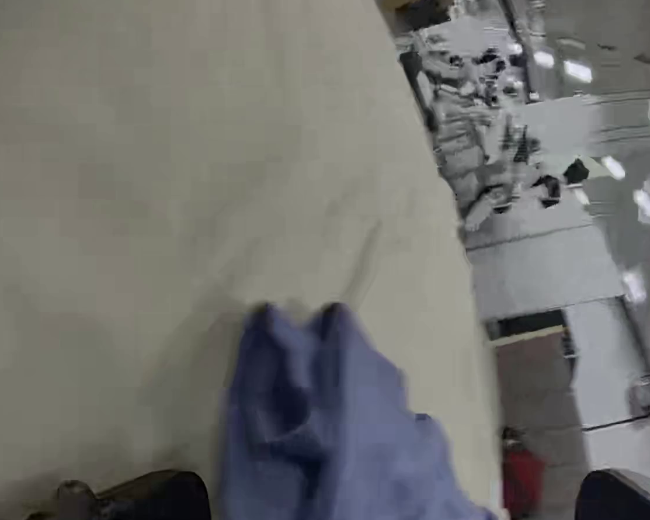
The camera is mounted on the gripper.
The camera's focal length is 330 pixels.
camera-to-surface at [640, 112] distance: 365 cm
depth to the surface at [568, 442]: 84 cm
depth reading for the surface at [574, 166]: 210 cm
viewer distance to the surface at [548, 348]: 120 cm
